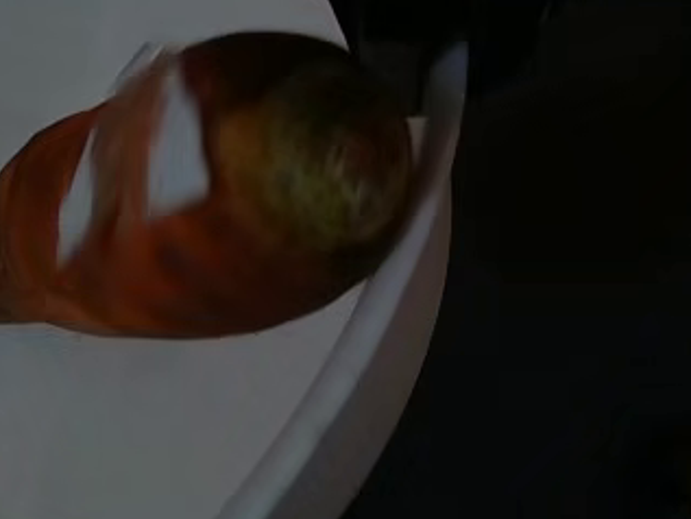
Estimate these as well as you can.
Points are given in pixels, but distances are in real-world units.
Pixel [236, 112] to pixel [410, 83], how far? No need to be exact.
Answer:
roughly 18 mm
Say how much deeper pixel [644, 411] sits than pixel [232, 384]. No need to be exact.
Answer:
roughly 246 mm
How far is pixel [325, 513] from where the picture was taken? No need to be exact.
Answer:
roughly 95 mm
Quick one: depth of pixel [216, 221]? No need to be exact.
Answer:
roughly 81 mm
